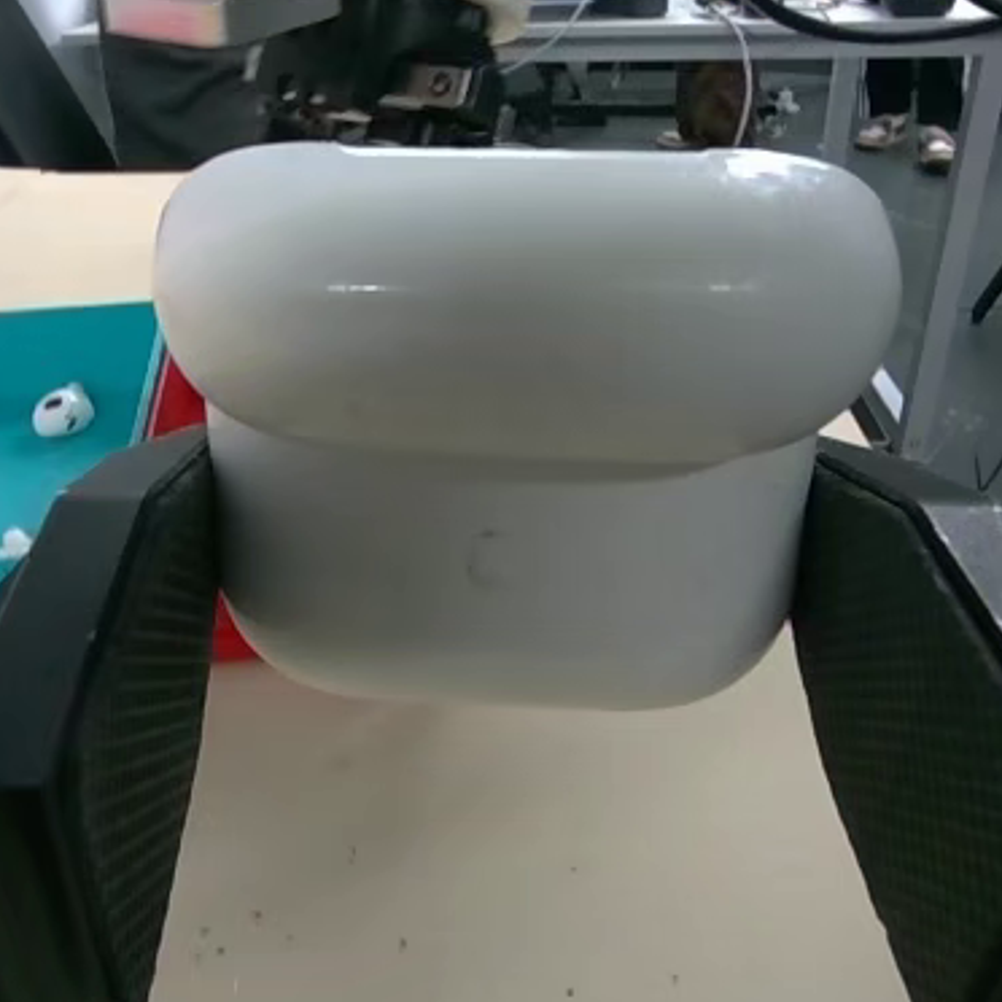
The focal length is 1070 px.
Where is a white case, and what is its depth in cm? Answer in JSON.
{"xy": [523, 424], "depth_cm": 7.6}
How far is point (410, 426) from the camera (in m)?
0.077
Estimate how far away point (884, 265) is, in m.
0.076
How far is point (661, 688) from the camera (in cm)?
8.9
